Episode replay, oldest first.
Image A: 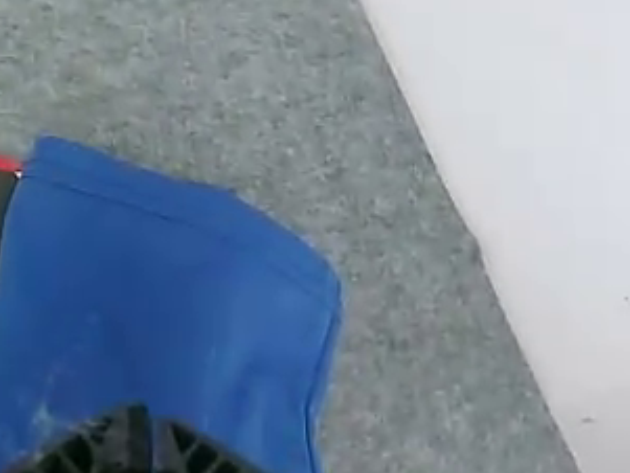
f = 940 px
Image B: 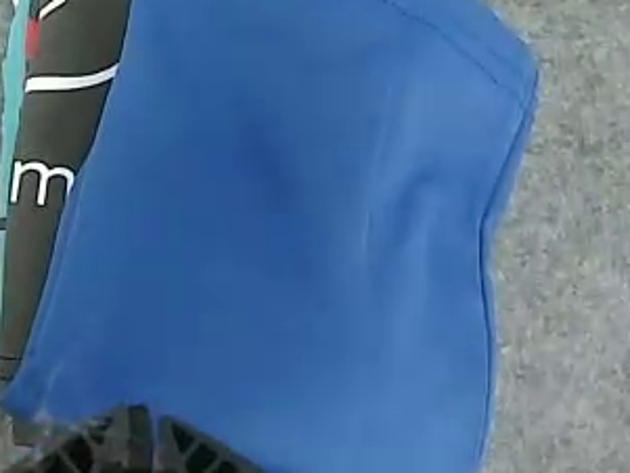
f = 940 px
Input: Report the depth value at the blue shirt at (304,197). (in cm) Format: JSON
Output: {"result_cm": 28.4}
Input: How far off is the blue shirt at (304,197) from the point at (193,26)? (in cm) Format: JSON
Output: {"result_cm": 6.1}
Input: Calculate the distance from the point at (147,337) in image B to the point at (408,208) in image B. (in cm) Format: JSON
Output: {"result_cm": 9.2}
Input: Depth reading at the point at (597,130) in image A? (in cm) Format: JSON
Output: {"result_cm": 47.7}
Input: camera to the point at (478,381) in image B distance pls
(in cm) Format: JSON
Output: {"result_cm": 29.4}
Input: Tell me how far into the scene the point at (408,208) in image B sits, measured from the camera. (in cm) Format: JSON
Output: {"result_cm": 29.9}
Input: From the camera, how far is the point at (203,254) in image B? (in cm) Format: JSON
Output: {"result_cm": 27.4}
